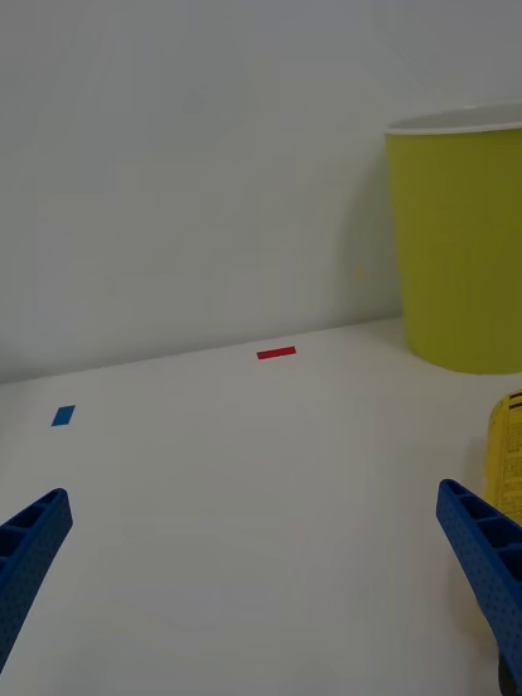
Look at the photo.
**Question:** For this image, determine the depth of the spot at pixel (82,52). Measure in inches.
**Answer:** 18.9 inches.

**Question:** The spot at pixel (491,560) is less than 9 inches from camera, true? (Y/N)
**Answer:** Y.

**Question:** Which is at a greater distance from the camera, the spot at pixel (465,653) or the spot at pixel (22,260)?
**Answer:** The spot at pixel (22,260).

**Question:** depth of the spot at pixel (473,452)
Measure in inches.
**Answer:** 15.4 inches.

